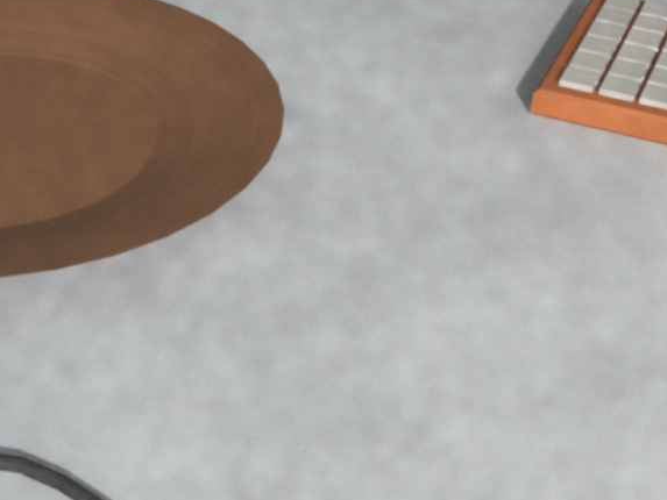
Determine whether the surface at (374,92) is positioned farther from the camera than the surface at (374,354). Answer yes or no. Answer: Yes.
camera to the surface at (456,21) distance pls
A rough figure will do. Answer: 762 millimetres.
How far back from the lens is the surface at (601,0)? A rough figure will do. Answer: 761 millimetres.
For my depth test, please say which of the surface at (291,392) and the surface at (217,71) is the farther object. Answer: The surface at (217,71).
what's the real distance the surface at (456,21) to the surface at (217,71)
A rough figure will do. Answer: 158 millimetres.
